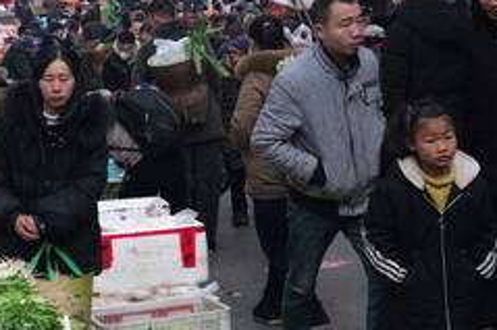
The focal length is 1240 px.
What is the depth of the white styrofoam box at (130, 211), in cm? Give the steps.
Edge pixels: (98, 215), (169, 204)
Real size ≈ 35.8 cm
Size in pixels = sqrt((169 - 98)^2 + (215 - 204)^2) = 72 px
Distance = focal length * real size / size in pixels = 1240 * 35.8 / 72 = 616.6 cm
